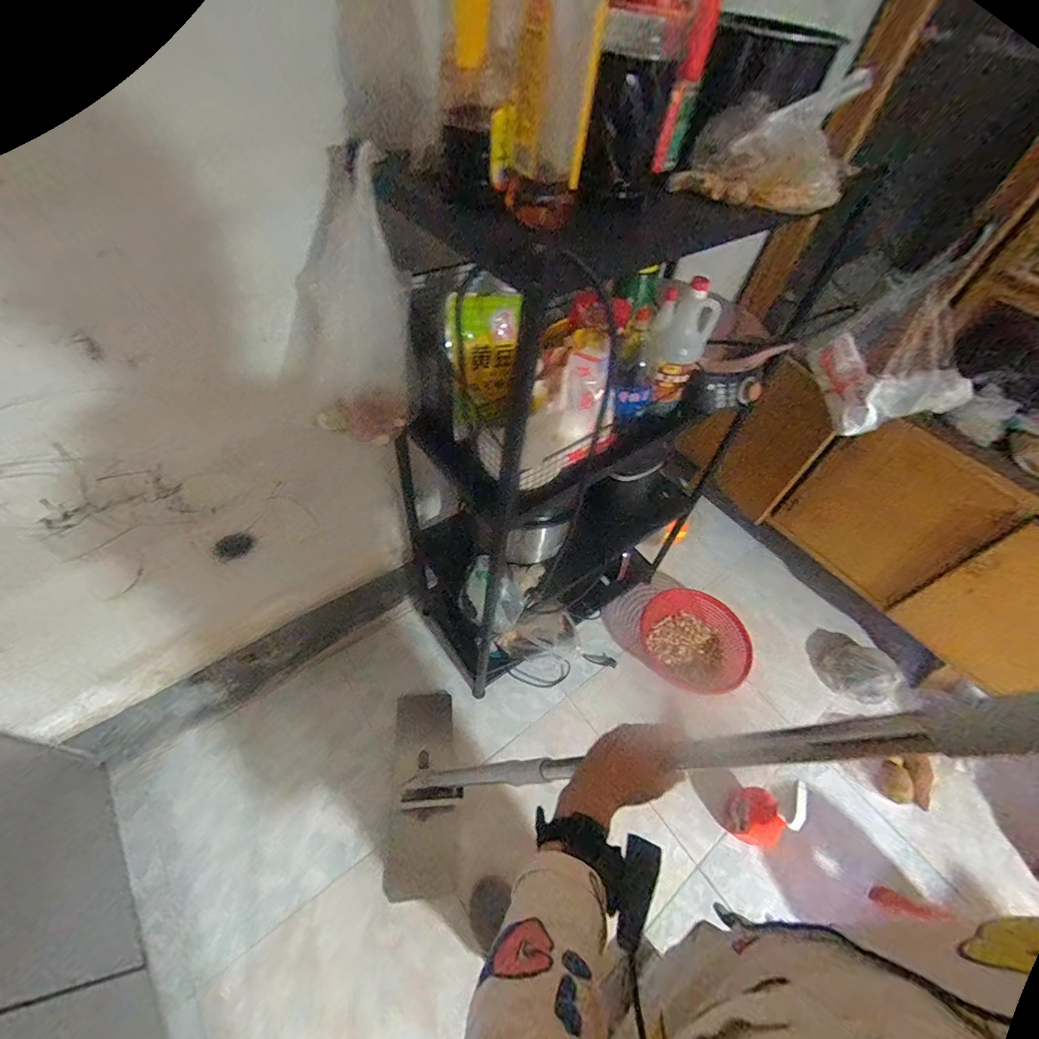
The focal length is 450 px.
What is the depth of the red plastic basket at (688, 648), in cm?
142.1
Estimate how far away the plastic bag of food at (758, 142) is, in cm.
52.8
